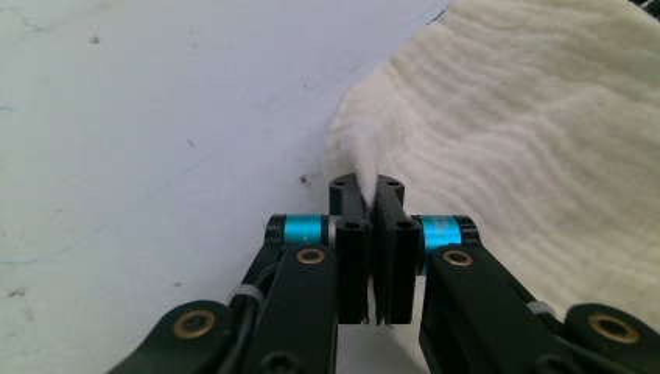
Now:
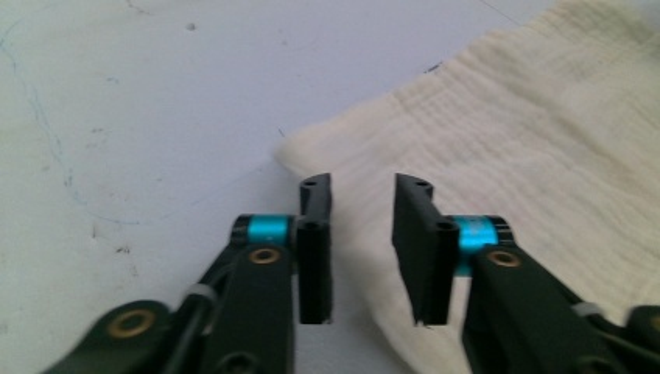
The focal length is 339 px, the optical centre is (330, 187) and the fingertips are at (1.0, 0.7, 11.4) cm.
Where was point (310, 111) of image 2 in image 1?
[223, 116]
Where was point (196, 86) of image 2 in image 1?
[101, 104]
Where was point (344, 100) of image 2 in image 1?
[259, 99]
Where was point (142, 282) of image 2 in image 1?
[38, 325]
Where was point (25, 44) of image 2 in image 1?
out of view
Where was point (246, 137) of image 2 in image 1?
[154, 154]
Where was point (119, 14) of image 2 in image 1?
[13, 36]
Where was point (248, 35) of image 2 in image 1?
[156, 41]
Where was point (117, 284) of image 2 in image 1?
[11, 331]
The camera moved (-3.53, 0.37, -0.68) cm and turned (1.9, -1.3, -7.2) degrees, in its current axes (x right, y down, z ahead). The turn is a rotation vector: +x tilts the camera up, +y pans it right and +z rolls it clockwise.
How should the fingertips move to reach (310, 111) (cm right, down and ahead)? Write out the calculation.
Match in image 1: (223, 116)
Lens distortion: small
Without the rotation = (223, 116) rotated by (-1.9, 1.3, 7.2) degrees = (241, 116)
Shift in x = 241 - 310 = -69 px
Pixels from centre = 241 - 330 = -89 px
Depth = (focal length · move right - pixels from centre · move ahead) / shift = (339 · (-3.53) - (-89) · (-0.68)) / (-69) = (-1196.67 - 60.52) / (-69) = -1257.19 / (-69) = 18.2 cm
Right of the camera = (x - centre x) · depth / focal length = (310 - 330) · 18.2 / 339 = -1.1 cm
Down from the camera = (y - centre y) · depth / focal length = (111 - 187) · 18.2 / 339 = -4.1 cm
From the fingertips = (right, down, depth) - fingertips = (-1.1, -4.1, 18.2) - (1.0, 0.7, 11.4) = (-2.1, -4.8, 6.8) cm
Is that point where the fingertips would close? no
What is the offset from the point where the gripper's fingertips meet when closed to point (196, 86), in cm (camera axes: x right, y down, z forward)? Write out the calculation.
Match in image 1: (101, 104)
Lens distortion: small
Without the rotation = (101, 104) rotated by (-1.9, 1.3, 7.2) degrees = (125, 90)
Shift in x = 125 - 196 = -71 px
Pixels from centre = 125 - 330 = -205 px
Depth = (focal length · move right - pixels from centre · move ahead) / shift = (339 · (-3.53) - (-205) · (-0.68)) / (-71) = (-1196.67 - 139.4) / (-71) = -1336.07 / (-71) = 18.8 cm
Right of the camera = (x - centre x) · depth / focal length = (196 - 330) · 18.8 / 339 = -7.4 cm
Down from the camera = (y - centre y) · depth / focal length = (86 - 187) · 18.8 / 339 = -5.6 cm
From the fingertips = (right, down, depth) - fingertips = (-7.4, -5.6, 18.8) - (1.0, 0.7, 11.4) = (-8.4, -6.3, 7.4) cm
Is that point where the fingertips would close? no
